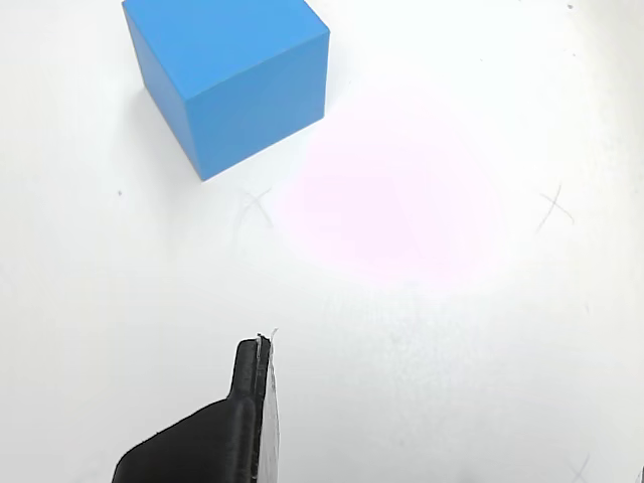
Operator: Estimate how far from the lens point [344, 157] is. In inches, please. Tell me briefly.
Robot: The distance from the camera to point [344, 157] is 9.5 inches.
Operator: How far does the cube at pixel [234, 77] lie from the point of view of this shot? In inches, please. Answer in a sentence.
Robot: The cube at pixel [234, 77] appears at a camera distance of 7.7 inches.
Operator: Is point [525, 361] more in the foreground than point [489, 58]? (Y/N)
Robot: Y
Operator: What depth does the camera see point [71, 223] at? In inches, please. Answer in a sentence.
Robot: The distance from the camera to point [71, 223] comes out to 8.9 inches.
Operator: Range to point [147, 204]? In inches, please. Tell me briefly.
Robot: The range from the camera to point [147, 204] is 9.0 inches.
